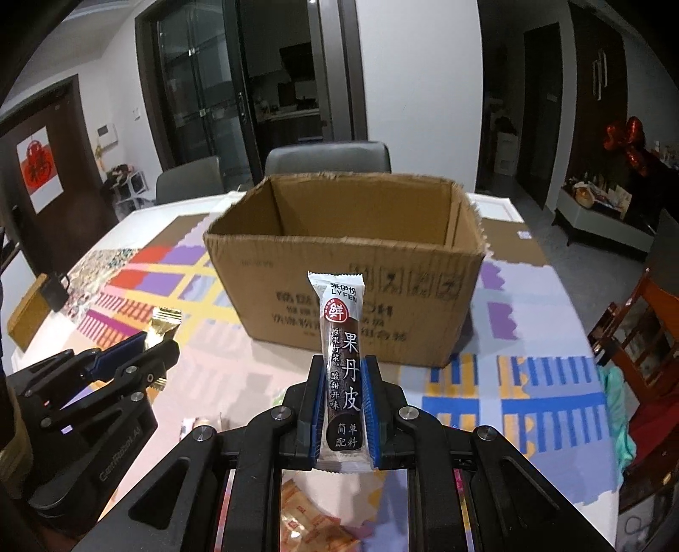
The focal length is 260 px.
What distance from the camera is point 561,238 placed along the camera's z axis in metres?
1.65

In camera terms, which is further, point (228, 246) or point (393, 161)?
point (393, 161)

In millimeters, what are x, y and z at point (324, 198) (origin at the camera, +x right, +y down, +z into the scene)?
(-24, -115, 307)

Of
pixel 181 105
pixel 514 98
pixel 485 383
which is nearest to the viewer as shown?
pixel 485 383

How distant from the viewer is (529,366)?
9.44 inches

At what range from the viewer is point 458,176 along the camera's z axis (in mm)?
1215

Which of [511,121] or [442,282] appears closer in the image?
[442,282]

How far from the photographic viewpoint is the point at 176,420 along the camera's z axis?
0.23m

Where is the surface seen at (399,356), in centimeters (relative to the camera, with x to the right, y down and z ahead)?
(5.7, 6.3, 25.2)

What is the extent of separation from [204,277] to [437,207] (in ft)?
1.27

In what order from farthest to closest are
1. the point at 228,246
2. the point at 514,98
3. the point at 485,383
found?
the point at 514,98 → the point at 485,383 → the point at 228,246

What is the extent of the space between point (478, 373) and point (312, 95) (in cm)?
379.7

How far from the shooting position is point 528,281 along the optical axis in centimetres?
33.6

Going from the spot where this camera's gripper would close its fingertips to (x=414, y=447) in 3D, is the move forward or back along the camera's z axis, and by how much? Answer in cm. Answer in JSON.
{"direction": "back", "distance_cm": 6.7}

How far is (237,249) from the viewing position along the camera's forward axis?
201mm

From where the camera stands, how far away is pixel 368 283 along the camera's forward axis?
19.2cm

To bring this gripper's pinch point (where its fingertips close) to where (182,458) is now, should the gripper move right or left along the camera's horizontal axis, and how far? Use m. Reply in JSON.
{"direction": "left", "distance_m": 0.044}

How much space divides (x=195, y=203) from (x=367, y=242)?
0.81 meters

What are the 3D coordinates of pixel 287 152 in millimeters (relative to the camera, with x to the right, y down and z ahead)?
(-162, -410, 676)

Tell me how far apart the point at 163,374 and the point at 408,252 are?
171 mm

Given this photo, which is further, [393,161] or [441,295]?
[393,161]

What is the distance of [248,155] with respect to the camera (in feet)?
4.75

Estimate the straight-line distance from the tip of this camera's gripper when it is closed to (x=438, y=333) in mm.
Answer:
117

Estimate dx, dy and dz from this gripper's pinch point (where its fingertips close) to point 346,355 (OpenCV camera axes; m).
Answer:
(0.000, -0.011, -0.024)

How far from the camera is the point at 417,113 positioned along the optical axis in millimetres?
1031

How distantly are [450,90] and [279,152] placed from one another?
0.92m

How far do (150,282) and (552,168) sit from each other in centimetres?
302.4
